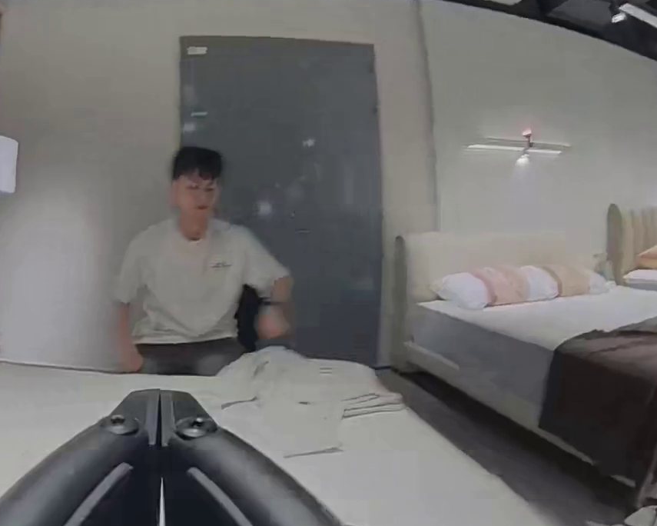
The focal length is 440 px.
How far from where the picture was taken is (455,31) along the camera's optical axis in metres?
3.26

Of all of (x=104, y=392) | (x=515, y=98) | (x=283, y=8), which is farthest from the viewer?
(x=515, y=98)

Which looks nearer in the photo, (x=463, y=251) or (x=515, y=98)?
(x=463, y=251)

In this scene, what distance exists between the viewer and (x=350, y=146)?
302.7cm

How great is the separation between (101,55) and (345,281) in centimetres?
232.1

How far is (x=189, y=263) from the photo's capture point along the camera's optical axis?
59.54 inches

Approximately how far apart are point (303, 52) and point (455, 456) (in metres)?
2.81

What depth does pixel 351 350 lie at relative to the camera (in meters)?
3.13

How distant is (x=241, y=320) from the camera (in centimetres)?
176.2

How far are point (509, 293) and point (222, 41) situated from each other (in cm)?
253.8

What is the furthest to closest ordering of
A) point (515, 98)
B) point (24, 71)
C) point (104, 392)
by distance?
point (515, 98) > point (24, 71) > point (104, 392)

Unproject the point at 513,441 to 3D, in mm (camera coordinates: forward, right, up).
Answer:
(1917, 922, -828)

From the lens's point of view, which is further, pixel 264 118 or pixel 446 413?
pixel 264 118

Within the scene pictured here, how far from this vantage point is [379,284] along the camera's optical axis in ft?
10.34

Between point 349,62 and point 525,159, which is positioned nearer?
point 349,62

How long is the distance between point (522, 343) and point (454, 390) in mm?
700

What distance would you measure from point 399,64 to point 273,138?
46.21 inches

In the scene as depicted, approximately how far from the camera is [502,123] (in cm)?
340.0

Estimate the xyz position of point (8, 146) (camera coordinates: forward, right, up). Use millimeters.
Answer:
(1717, -1588, 577)

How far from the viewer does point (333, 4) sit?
9.689 feet

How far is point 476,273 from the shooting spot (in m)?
2.84

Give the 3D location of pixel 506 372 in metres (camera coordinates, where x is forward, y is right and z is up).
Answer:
(1.995, 0.864, -0.515)

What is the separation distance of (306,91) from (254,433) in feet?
8.39
